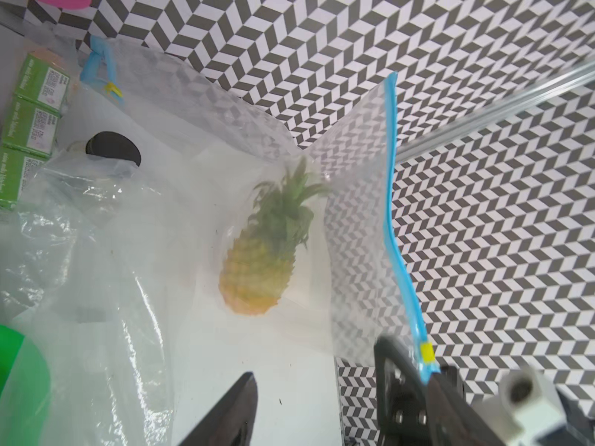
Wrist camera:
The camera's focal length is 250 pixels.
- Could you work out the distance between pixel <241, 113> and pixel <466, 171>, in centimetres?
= 53.9
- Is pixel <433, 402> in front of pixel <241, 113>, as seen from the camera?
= Yep.
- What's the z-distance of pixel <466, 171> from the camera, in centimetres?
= 58.4
